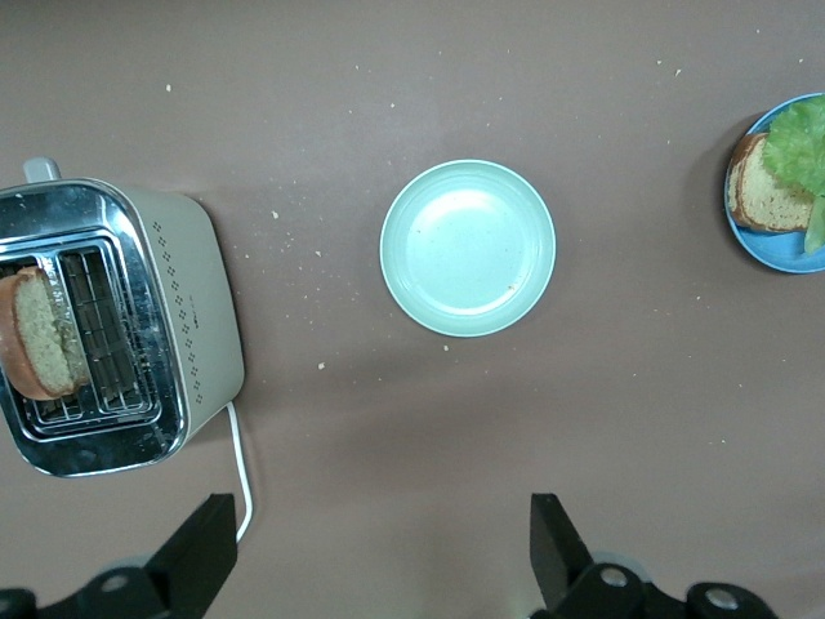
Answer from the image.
Vertical direction in the photo, the bread slice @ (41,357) to the toaster: up.
To align with the gripper, the toaster must be shifted in the image frame to the right.
Relative to the bread slice, the gripper is on the right.
